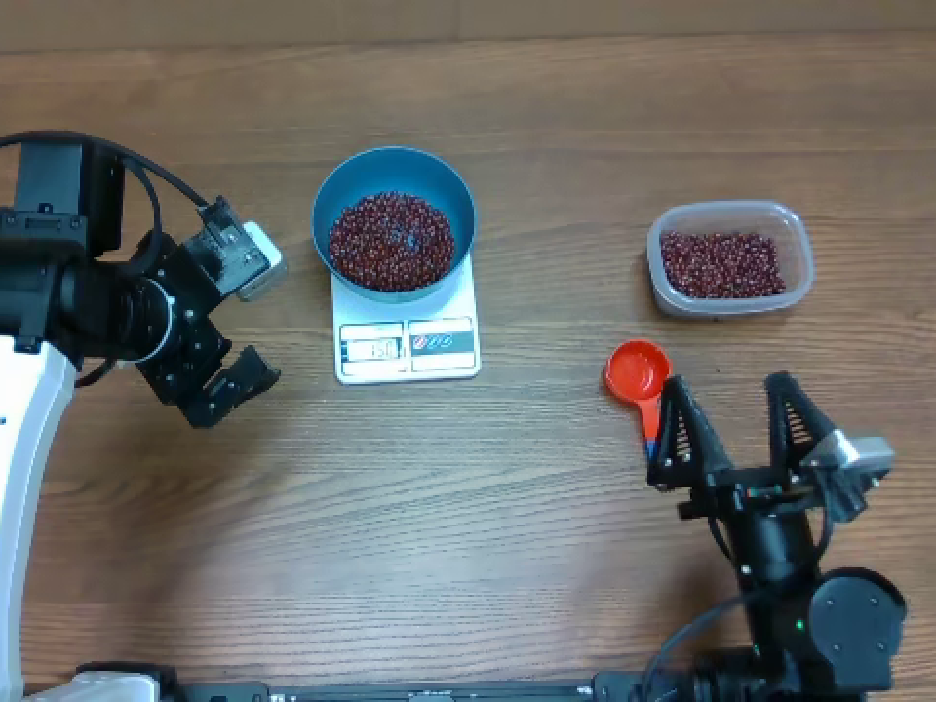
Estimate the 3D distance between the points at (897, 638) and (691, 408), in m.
0.190
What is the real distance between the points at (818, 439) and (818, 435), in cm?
0.3
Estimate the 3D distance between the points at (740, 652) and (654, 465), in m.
0.181
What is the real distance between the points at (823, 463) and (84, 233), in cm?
54.6
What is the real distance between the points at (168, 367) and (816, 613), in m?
0.439
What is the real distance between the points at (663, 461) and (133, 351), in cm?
38.7
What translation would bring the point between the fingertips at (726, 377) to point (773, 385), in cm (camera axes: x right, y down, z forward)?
4.4, 0.7, 1.8
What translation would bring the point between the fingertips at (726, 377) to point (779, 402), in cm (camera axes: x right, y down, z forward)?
4.7, 2.0, 1.5
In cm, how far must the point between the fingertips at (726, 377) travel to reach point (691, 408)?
6.1
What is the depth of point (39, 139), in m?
0.513
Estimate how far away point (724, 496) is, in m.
0.613
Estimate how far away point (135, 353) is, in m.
0.577
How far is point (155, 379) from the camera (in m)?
0.613
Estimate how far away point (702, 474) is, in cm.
60.6
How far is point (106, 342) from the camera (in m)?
0.548
